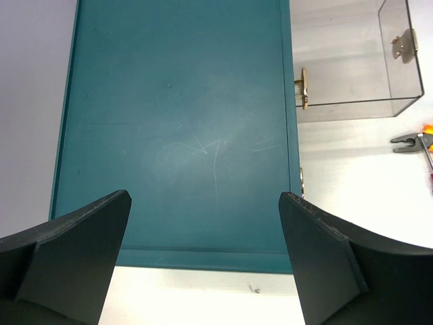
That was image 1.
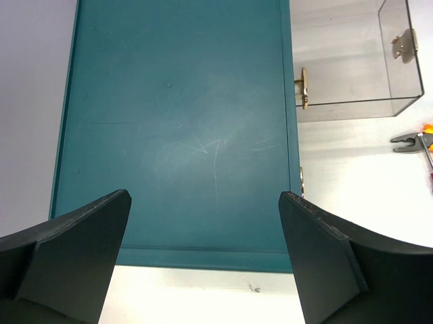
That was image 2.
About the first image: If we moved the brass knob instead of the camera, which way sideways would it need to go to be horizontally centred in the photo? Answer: left
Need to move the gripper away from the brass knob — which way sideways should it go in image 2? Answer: left
